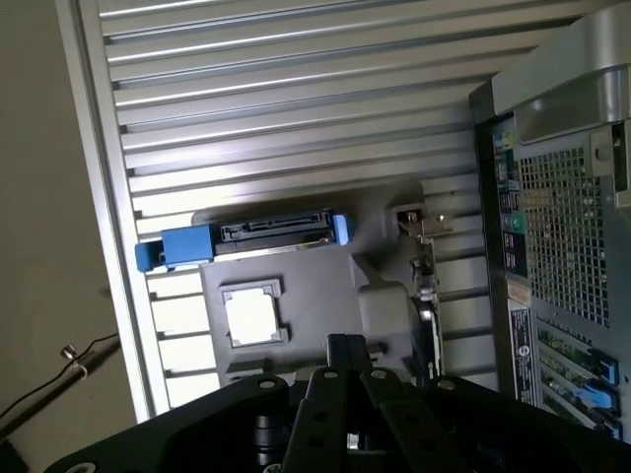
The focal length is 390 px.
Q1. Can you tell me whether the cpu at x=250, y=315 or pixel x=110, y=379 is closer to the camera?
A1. cpu at x=250, y=315

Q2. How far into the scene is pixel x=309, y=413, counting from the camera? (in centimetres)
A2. 8.8

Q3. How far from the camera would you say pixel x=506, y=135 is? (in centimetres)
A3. 31.9

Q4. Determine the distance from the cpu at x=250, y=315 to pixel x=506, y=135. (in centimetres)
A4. 27.0

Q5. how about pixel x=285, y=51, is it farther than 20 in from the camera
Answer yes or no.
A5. no

